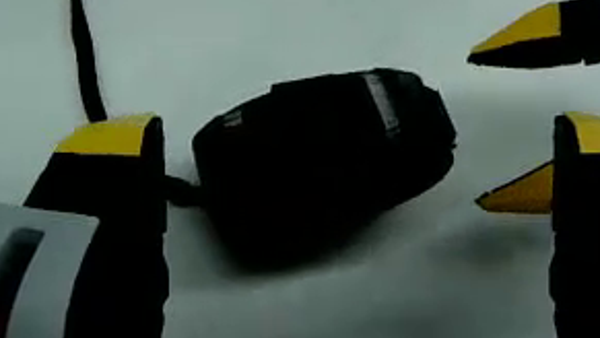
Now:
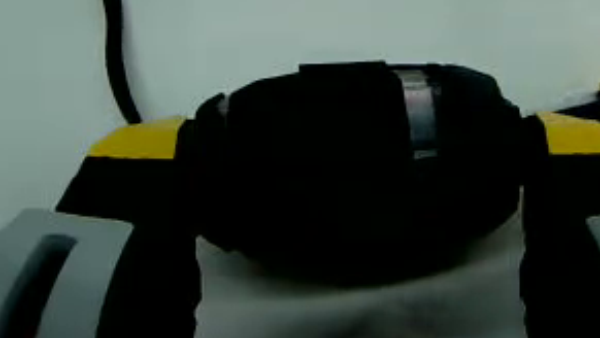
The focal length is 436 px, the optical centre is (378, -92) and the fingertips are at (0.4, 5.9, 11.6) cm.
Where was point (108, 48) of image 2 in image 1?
[80, 79]
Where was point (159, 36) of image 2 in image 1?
[128, 65]
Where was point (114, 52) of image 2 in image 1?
[88, 83]
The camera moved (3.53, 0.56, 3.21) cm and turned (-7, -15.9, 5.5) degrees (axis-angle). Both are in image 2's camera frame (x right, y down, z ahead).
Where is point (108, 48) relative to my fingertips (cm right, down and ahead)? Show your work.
Same point in image 1: (80, 79)
Lens distortion: large, but it has little effect on this depth
Without the rotation = (80, 79) rotated by (7, 15.9, -5.5) degrees = (252, 21)
Disparity in x = 252 - 108 = 144 px
Pixels from centre = 252 - 378 = -126 px
Depth = (focal length * move right - pixels from centre * move ahead) / disparity = (436 * 3.53 - (-126) * 3.21) / 144 = (1539.08 - (-404.46)) / 144 = 1943.54 / 144 = 13.5 cm
Right of the camera: about -10.1 cm
Down from the camera: about 5.2 cm
From the fingertips = (right, down, depth) - fingertips = (-10.1, 5.2, 13.5) - (0.4, 5.9, 11.6) = (-10.5, -0.7, 1.9) cm
Would the fingertips close on that exact spot? no
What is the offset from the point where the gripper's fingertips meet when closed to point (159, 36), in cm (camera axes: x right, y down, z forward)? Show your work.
Same point in image 1: (128, 65)
Lens distortion: too large to triangulate
Estimated depth: about 15.7 cm
Right of the camera: about -8.9 cm
Down from the camera: about 5.2 cm
From the fingertips = (right, down, depth) - fingertips = (-8.9, 5.2, 15.7) - (0.4, 5.9, 11.6) = (-9.3, -0.7, 4.1) cm
Would the fingertips close on that exact spot? no
